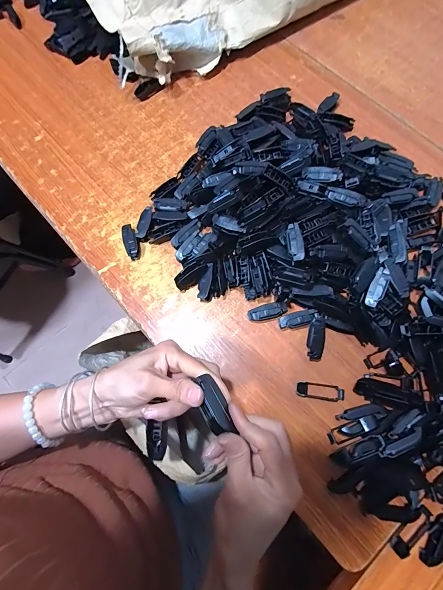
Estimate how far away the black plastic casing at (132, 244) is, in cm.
41.1
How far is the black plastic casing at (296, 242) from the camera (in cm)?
36.1
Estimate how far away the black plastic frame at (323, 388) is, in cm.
35.0
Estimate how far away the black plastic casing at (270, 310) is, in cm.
37.7
